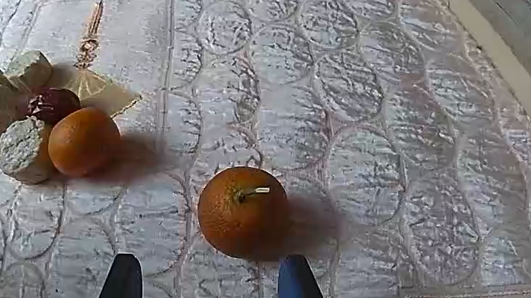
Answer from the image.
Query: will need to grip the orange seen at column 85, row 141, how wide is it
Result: 1.2 inches
